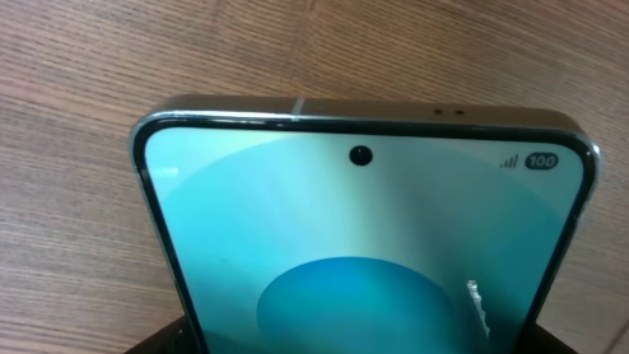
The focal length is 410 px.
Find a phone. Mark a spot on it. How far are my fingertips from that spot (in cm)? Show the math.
Where the fingertips would meet: pixel (358, 338), depth ≈ 9.5 cm
Phone: pixel (366, 220), depth ≈ 7.2 cm
Ahead = object depth − fingertip depth = 7.2 − 9.5 = -2.3 cm
Right of the fingertips ≈ 0.2 cm
Down from the fingertips ≈ -2.9 cm
Straight-line distance = √(ahead² + right² + down²) = √((-2.3)² + 0.2² + (-2.9)²) = 3.7 cm
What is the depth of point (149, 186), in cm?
6.9
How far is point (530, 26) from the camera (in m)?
0.207
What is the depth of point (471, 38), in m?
0.204
